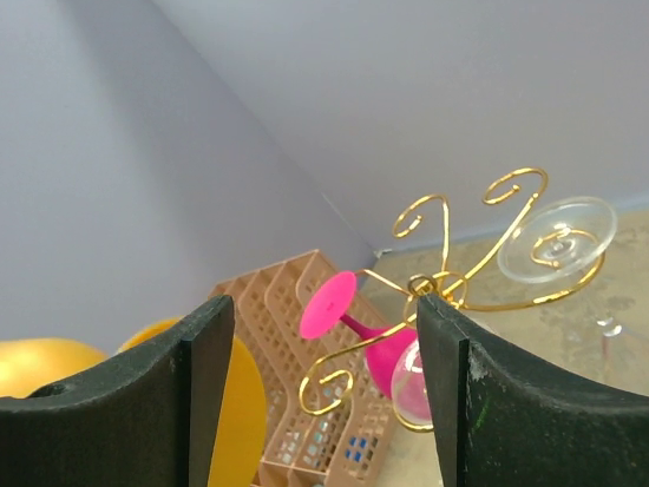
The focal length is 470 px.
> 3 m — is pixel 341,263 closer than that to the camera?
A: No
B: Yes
B
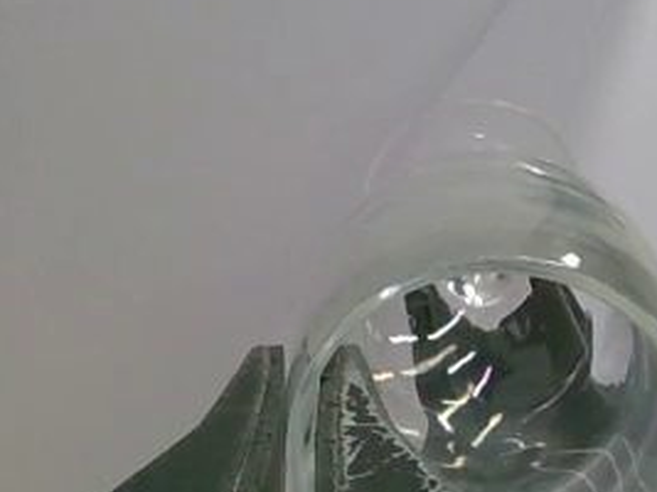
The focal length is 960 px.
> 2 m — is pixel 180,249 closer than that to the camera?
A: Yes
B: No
A
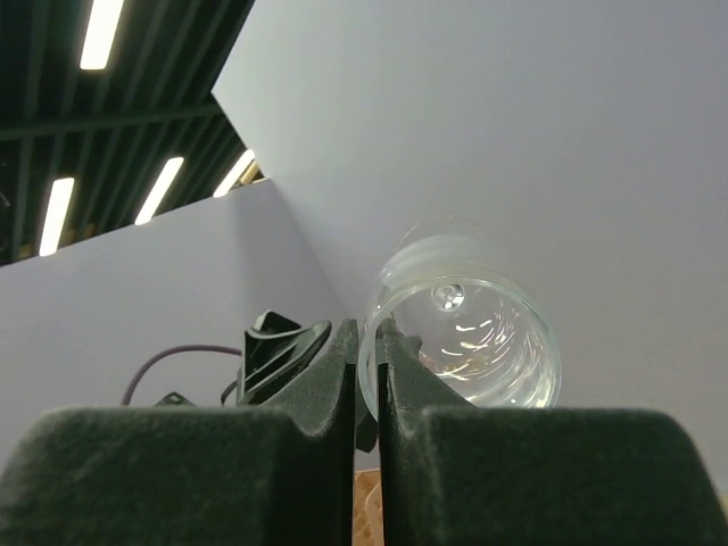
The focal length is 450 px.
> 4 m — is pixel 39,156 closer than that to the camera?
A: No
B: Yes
B
